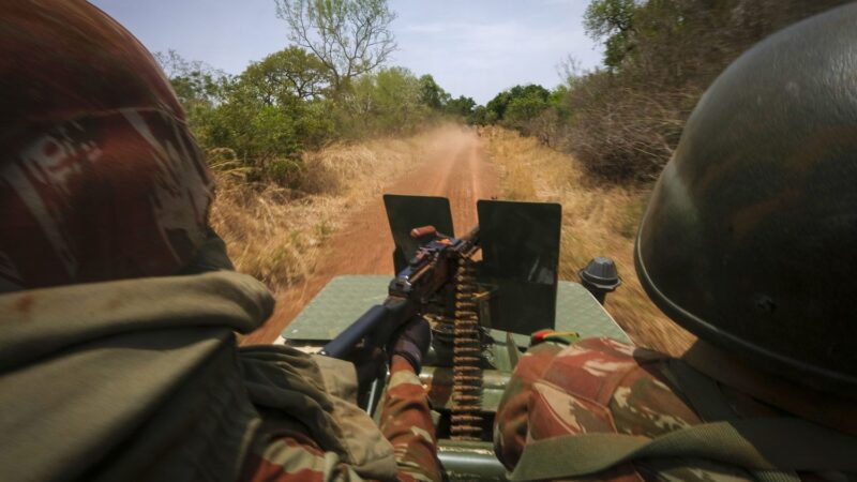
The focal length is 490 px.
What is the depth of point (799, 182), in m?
0.747
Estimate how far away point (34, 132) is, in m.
0.644
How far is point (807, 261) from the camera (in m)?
0.746
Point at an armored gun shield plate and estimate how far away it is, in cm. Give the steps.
Position in the image: (521, 261)
Edge pixels: (515, 202), (527, 333)
Apparent span = √((527 - 515)² + (333 - 202)²) = 132 px
Real span ≈ 42.0 cm
Depth = focal length × real span / apparent span = 490 × 42.0 / 132 = 155.9 cm
